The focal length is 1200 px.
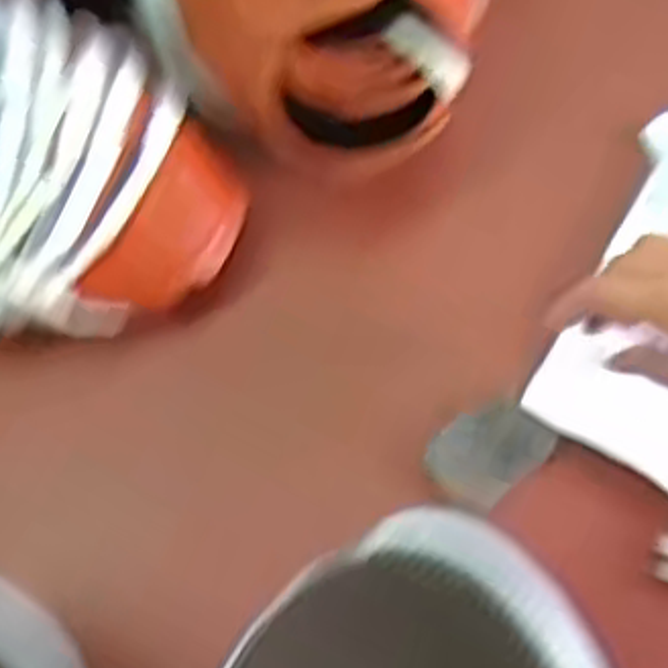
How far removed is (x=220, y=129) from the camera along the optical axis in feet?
2.27

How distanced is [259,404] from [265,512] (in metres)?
0.07

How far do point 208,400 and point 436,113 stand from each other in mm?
227

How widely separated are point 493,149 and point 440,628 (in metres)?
0.35

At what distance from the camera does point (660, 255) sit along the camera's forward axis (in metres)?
0.60

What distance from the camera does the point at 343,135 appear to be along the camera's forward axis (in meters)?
0.67

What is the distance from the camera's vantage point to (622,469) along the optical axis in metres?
0.66

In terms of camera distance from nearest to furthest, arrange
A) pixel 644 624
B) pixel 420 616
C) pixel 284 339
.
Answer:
pixel 420 616 < pixel 644 624 < pixel 284 339

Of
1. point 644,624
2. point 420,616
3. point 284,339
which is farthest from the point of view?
point 284,339

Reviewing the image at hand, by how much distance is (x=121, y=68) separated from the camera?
684 millimetres

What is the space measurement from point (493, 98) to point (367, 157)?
0.443 ft

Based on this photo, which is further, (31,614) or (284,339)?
(284,339)

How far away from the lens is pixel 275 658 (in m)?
0.52

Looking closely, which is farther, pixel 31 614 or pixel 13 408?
pixel 13 408

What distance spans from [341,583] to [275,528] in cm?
23.8

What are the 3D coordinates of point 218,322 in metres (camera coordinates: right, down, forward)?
(-0.070, -0.007, 0.728)

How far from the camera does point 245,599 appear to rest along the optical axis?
76.4cm

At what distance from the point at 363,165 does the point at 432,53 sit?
0.241ft

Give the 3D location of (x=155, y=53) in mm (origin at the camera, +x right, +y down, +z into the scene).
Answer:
(-106, -168, 712)

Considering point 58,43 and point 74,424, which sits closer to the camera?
point 58,43

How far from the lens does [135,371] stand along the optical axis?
0.74 meters

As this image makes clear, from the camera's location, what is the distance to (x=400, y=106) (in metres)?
0.66

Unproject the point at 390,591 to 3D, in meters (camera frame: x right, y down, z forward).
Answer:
(0.025, 0.112, 0.524)
